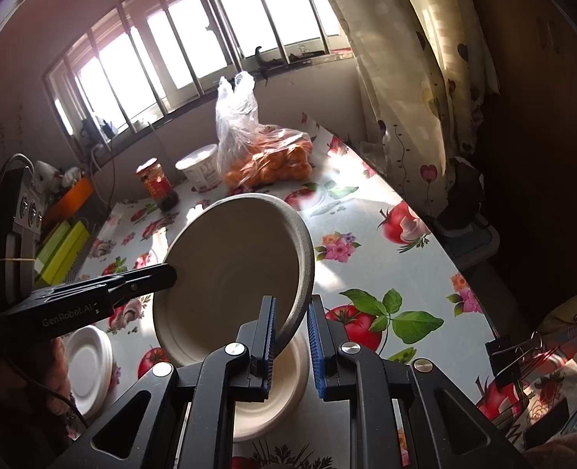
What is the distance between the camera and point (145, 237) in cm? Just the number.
51.0
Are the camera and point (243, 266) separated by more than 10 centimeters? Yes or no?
yes
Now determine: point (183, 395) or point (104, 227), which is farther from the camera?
point (104, 227)
